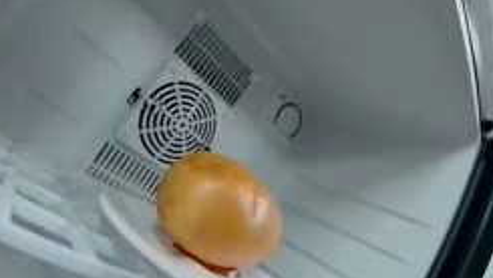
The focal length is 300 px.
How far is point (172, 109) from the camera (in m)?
0.278
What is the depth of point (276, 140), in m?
0.377
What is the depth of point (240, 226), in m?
0.154
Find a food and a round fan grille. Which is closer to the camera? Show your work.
Food: pixel (218, 212), depth ≈ 15.2 cm
Round fan grille: pixel (178, 115), depth ≈ 28.3 cm
Compare the depths: 15.2 < 28.3
Closer to the camera: food
